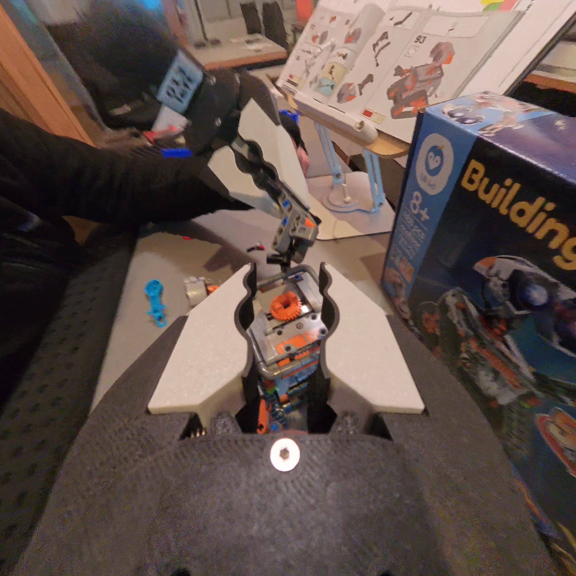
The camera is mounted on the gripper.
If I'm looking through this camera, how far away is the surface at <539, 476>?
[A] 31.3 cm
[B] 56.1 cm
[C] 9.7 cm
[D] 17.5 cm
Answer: [D]
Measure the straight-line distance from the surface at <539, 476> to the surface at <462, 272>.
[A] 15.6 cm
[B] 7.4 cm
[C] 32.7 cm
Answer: [A]
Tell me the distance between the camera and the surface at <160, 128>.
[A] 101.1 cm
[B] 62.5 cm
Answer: [A]
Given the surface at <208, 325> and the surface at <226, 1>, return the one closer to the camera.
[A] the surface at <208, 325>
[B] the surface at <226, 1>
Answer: [A]
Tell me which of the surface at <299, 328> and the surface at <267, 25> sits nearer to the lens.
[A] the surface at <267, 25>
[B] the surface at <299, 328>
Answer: [B]
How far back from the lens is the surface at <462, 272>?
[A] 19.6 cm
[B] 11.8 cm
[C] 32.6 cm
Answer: [A]
